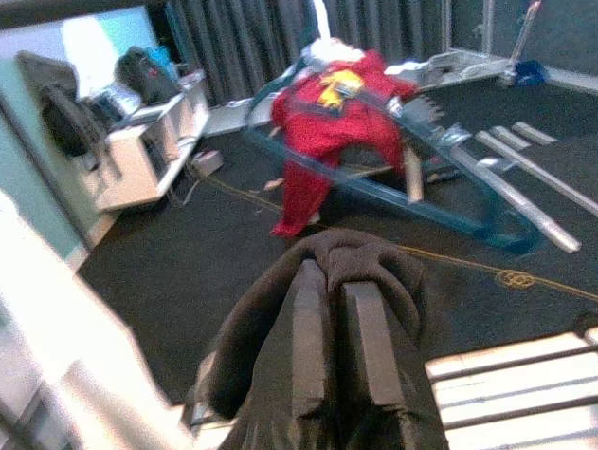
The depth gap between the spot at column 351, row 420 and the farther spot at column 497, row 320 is 37.6 inches.
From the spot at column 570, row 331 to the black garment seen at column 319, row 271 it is 43.9 inches.
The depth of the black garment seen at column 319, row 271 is 3.7 inches.
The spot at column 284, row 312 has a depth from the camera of 3.0 inches.
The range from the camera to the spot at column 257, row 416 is 2.6 inches.
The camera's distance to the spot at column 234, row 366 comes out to 4.3 inches.
